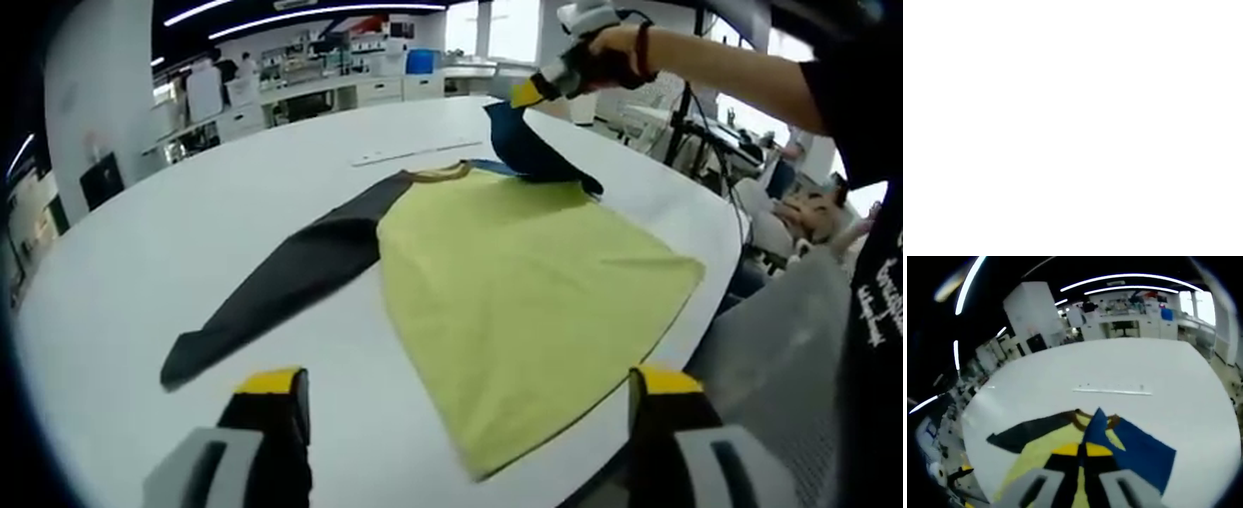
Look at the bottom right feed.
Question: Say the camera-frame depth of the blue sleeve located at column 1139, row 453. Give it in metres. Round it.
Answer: About 0.19 metres

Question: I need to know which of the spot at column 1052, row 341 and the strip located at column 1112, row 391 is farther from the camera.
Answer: The spot at column 1052, row 341

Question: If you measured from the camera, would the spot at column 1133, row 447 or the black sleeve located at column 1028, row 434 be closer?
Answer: The spot at column 1133, row 447

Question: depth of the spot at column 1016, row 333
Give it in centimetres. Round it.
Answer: About 234 centimetres

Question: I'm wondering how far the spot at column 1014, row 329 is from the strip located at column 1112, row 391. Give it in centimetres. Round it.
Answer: About 317 centimetres

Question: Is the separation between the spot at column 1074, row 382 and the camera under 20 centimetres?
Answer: Nope

